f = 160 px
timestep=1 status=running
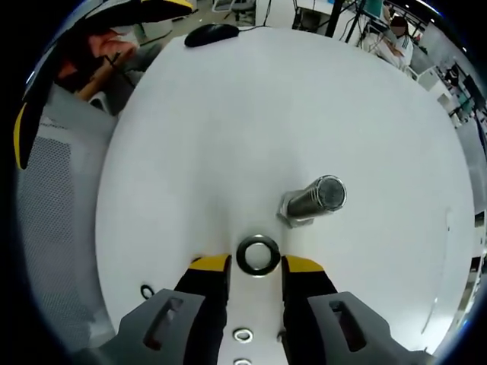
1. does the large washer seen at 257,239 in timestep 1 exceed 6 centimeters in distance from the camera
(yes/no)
yes
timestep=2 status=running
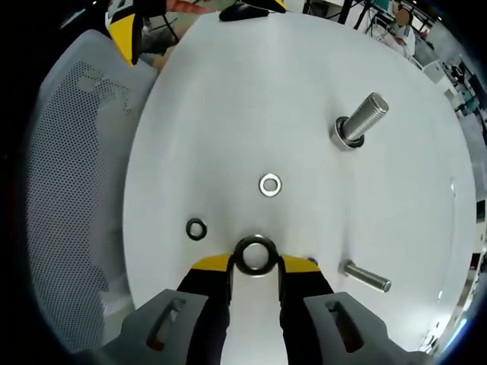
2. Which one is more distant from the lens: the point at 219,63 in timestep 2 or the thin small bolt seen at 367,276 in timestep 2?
point at 219,63 in timestep 2
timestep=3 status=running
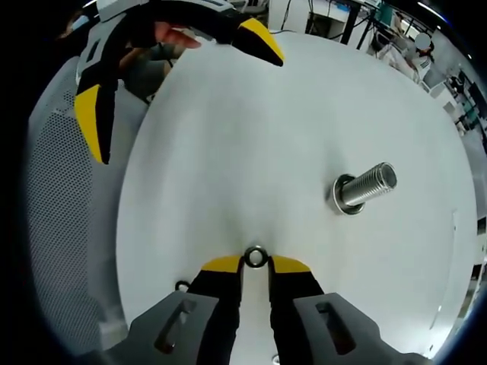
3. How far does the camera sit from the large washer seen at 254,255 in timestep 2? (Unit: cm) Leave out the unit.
12.2
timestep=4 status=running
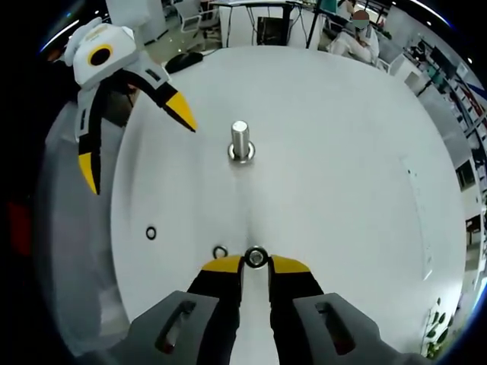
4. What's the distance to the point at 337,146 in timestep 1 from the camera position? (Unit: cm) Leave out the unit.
14.7
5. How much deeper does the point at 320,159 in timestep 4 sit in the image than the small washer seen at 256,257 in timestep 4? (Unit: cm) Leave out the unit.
9.9
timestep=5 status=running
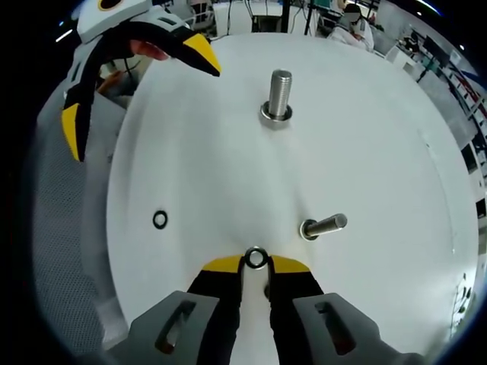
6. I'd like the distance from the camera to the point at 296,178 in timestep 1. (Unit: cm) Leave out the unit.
13.8
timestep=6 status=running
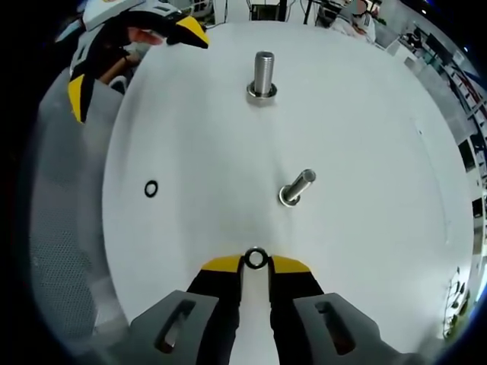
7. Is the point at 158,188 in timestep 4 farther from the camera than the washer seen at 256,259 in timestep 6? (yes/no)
yes
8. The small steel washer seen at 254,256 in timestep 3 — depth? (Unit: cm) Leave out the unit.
12.0
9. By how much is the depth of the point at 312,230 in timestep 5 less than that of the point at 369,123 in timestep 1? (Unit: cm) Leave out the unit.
4.5
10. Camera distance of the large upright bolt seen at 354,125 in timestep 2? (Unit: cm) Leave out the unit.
10.8
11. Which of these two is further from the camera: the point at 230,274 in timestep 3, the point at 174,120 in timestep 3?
point at 174,120 in timestep 3
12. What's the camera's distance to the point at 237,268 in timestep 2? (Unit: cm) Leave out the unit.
11.7
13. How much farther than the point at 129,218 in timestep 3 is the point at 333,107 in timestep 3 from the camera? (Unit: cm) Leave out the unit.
3.4
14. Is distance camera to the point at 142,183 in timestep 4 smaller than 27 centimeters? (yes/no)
yes
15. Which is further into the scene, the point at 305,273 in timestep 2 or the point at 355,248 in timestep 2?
point at 355,248 in timestep 2
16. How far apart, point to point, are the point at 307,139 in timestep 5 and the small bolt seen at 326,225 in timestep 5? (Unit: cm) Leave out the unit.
11.2
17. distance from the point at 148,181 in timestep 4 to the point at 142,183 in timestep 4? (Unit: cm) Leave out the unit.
1.1
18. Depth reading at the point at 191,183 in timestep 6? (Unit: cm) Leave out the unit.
15.0
